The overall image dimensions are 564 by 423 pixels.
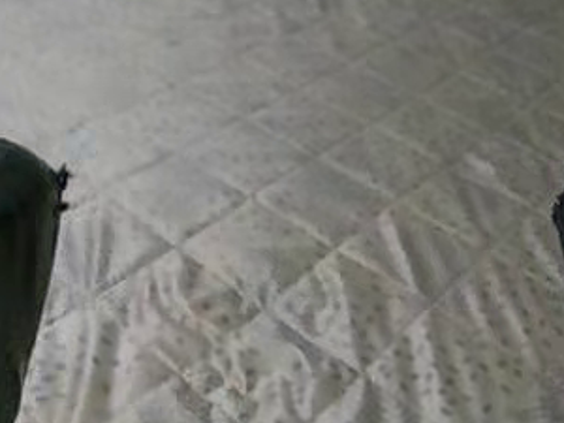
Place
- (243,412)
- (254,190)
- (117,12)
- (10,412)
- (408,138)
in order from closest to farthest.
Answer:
(10,412) < (243,412) < (254,190) < (408,138) < (117,12)

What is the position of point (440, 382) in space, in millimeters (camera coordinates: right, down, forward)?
(114, 123, 574)

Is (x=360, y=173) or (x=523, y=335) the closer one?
(x=523, y=335)

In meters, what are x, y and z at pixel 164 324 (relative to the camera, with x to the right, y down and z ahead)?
(-0.089, 0.084, 0.583)

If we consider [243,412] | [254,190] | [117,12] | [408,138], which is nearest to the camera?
[243,412]

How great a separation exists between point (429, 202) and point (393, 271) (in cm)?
10.6

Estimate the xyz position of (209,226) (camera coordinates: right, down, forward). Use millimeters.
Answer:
(-64, 13, 669)

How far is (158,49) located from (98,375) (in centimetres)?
45.6

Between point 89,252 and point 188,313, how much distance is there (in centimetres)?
10.3

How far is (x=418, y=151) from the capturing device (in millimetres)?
790

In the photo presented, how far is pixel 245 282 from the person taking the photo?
62.5 cm

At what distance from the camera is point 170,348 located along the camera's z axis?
0.57 meters

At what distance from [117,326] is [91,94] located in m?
0.31

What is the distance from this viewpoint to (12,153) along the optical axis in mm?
88

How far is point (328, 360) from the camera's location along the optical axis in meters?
0.58

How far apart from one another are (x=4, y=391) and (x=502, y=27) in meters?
1.04

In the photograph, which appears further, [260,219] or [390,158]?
[390,158]

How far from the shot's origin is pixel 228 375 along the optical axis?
557 mm

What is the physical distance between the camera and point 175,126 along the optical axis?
77.1 centimetres

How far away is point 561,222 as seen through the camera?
111mm

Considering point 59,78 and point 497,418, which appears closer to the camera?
point 497,418

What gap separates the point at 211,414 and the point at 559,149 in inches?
19.48

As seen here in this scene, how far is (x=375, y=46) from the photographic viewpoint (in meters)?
0.95
